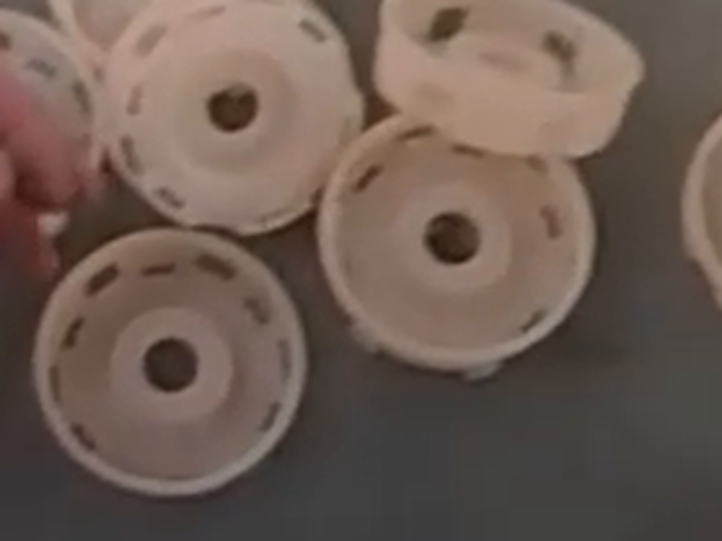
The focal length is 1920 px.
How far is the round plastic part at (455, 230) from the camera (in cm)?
50.8
